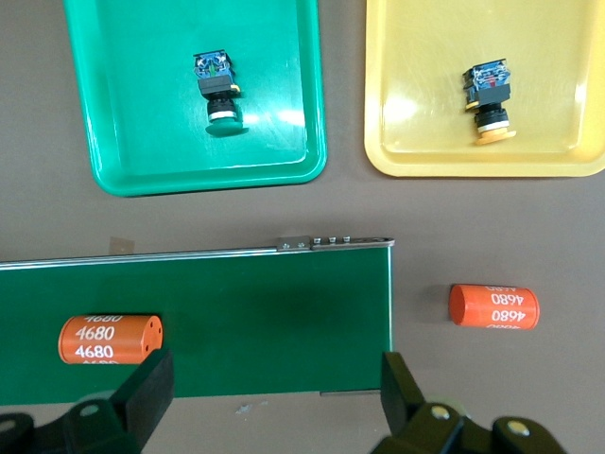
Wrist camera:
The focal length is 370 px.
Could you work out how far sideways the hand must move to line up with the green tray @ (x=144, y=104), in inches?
Left 6.5 in.
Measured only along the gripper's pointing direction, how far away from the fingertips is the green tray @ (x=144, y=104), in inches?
10.3 in.
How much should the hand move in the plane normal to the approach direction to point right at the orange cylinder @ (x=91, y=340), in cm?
Left 19.3 cm / down 6.8 cm.
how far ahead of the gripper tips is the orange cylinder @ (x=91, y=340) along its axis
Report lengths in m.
0.180 m.
